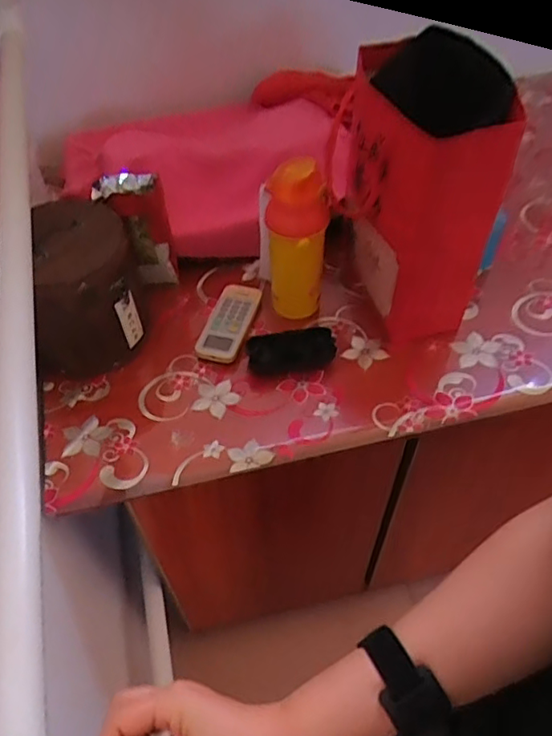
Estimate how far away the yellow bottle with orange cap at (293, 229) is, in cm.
71.0
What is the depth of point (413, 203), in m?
0.62
